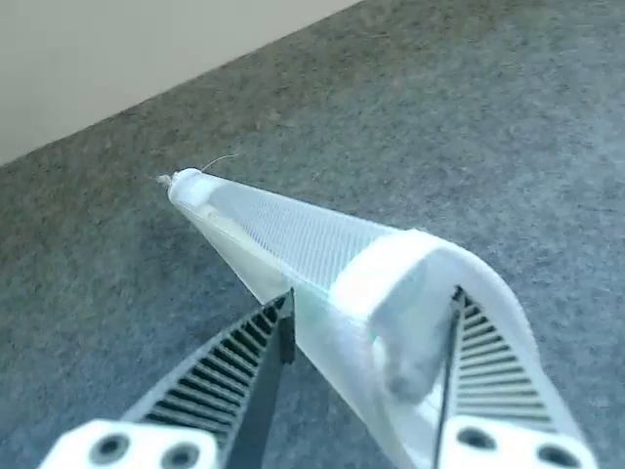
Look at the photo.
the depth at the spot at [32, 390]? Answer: 322 mm
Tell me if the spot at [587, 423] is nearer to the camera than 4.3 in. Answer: no
